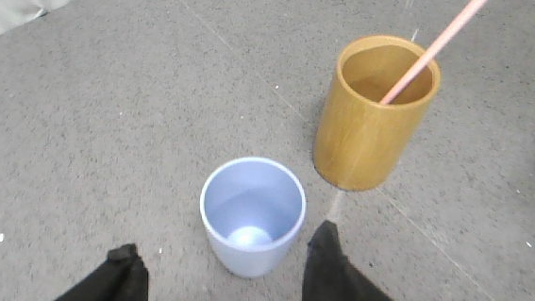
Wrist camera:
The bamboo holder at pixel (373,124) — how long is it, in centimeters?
14.9 centimeters

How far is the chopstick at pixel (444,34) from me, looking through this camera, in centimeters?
32.5 centimeters

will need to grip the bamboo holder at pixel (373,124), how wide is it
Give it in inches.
3.1 inches

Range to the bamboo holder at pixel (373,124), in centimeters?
36.6 centimeters

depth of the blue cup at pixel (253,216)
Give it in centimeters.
42.2 centimeters

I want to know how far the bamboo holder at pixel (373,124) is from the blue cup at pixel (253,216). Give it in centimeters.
13.3 centimeters

